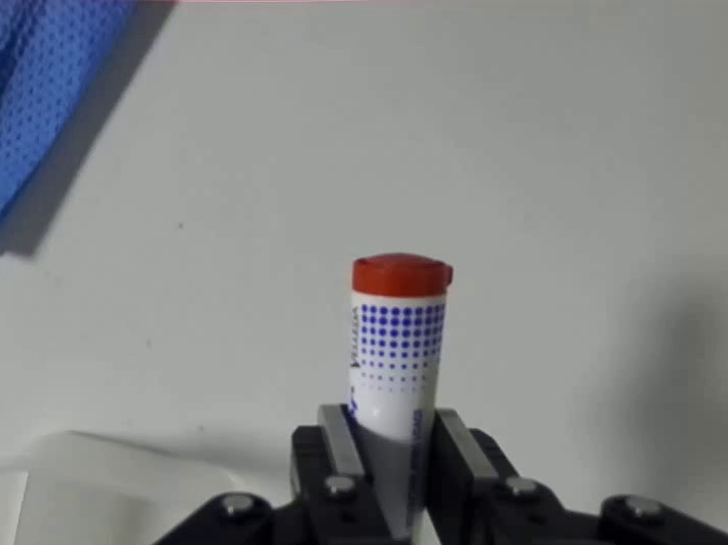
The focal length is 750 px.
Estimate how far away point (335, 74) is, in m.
0.239
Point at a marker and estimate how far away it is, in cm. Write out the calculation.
Location: (399, 280)
Opposite edges: (350, 389), (433, 399)
Span in pixels = √((433 − 350)² + (399 − 389)²) = 84 px
Real span ≈ 1.7 cm
Depth = focal length × real span / span in pixels = 750 × 1.7 / 84 = 15.2 cm
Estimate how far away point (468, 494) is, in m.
0.136
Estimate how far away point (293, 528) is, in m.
0.124
